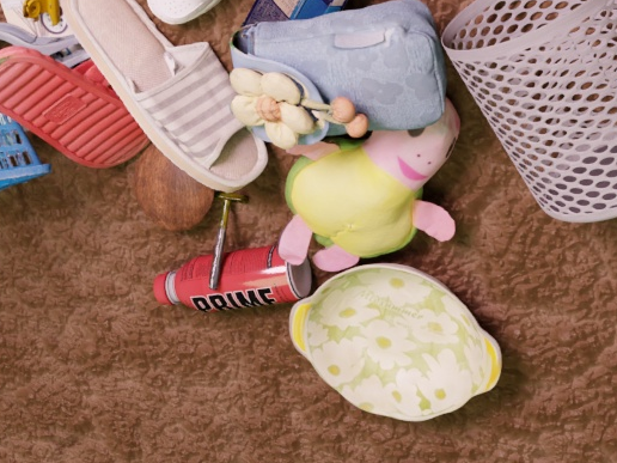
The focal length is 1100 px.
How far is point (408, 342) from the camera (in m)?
1.126
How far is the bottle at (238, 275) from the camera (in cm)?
121.2
